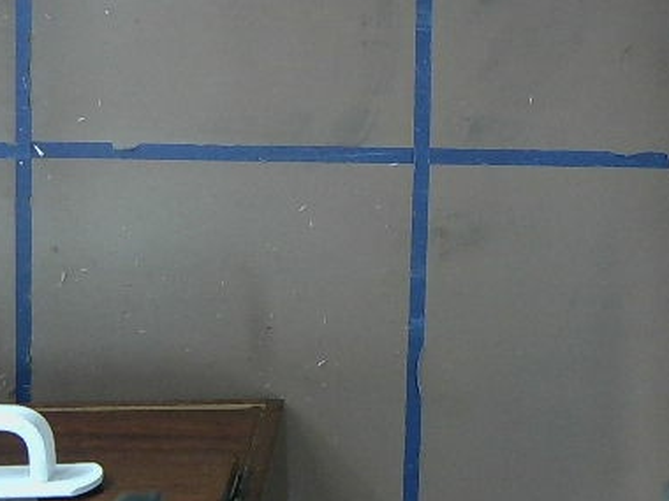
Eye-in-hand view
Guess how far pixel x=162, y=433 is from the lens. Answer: 46.9 centimetres
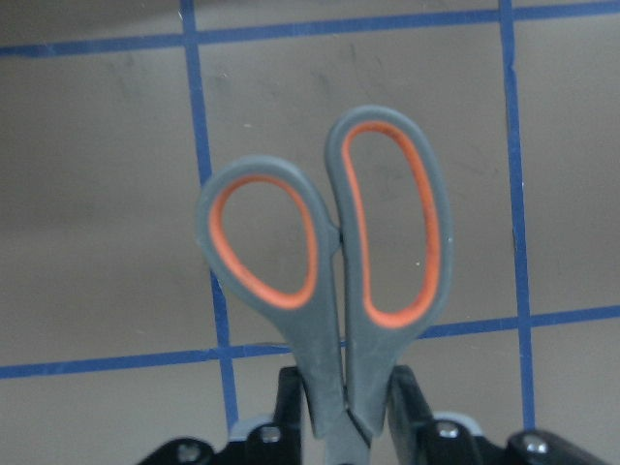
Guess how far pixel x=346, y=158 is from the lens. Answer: 14.8 centimetres
